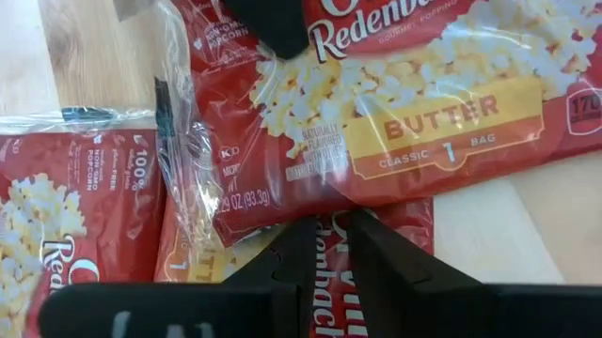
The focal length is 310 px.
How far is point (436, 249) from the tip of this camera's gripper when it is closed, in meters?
0.039

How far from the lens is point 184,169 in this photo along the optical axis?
112 mm

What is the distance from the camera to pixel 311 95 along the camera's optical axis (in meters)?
0.100

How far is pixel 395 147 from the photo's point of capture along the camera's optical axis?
0.092 meters

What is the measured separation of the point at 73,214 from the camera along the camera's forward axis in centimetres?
12.2

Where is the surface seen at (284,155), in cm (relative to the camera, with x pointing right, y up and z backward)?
(-0.6, 0.5, -9.9)

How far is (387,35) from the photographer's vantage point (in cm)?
9.7

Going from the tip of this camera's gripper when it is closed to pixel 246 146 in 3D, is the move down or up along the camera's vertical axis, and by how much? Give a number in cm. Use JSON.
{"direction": "up", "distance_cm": 2.6}

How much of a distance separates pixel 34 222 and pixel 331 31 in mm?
142

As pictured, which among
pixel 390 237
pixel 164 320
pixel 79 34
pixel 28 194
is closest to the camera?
pixel 164 320

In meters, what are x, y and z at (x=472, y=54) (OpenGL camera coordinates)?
(0.052, 0.035, -0.093)

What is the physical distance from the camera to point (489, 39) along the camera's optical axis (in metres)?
0.092

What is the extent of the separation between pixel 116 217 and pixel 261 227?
6.1cm

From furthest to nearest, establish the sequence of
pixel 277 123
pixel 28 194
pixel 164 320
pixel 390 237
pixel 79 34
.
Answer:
pixel 79 34 > pixel 28 194 > pixel 277 123 > pixel 390 237 > pixel 164 320

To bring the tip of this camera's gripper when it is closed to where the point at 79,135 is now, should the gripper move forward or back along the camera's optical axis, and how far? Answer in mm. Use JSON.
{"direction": "forward", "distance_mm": 22}

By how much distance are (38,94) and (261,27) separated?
0.437ft

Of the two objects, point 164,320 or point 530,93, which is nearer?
point 164,320

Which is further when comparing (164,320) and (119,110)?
(119,110)

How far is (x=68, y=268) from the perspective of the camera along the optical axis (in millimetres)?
118

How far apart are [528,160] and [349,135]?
53 mm

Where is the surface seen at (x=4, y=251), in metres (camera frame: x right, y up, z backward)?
(-0.128, -0.035, -0.129)

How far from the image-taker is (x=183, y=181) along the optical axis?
0.369 ft

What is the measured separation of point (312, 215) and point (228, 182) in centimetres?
3.1

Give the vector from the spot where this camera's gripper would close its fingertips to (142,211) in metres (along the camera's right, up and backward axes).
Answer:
(-0.075, 0.002, -0.012)

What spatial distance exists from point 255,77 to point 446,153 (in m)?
0.067

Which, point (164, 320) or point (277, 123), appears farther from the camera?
point (277, 123)

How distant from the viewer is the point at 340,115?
0.315 ft
